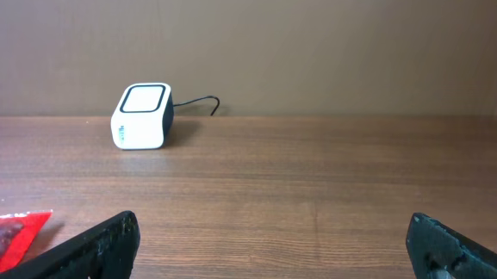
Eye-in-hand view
**Suppose you drive the end effector forward by 200 mm. Would you still come up short of the red packet?**
no

**Using the camera on the wrist, should the hand be nudged up or down to point right at the red packet?**
down

**For the next grasp on the red packet, shift left or shift right?**
left

